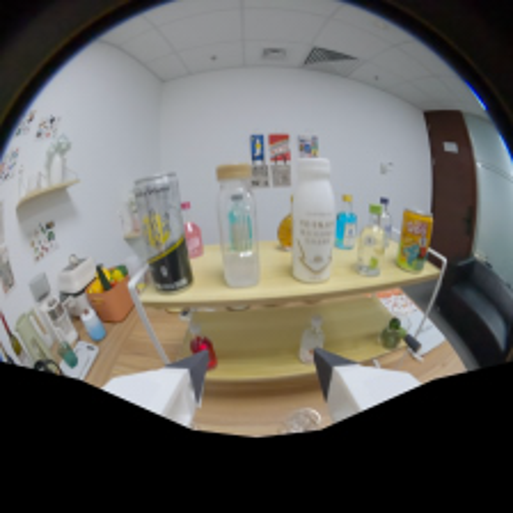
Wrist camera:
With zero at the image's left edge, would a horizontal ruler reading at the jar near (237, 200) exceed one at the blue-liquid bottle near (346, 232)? no
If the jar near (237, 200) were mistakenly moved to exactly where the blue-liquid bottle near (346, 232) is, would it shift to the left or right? right
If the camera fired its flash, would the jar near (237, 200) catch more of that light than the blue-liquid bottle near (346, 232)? yes
